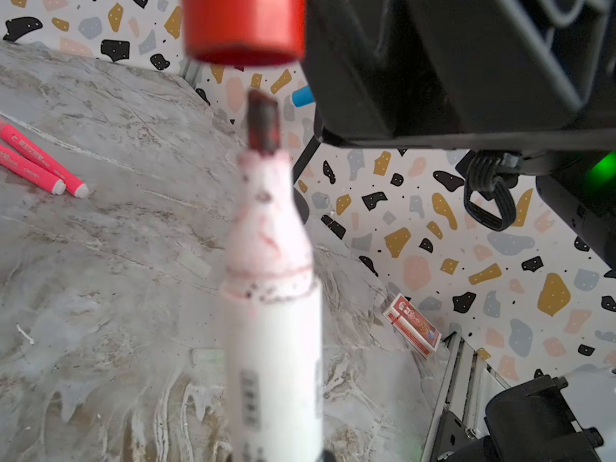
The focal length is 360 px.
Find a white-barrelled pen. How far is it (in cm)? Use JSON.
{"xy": [269, 431], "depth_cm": 5.4}
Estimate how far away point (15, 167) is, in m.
0.341
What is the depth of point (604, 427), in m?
0.284
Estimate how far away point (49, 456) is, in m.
0.221
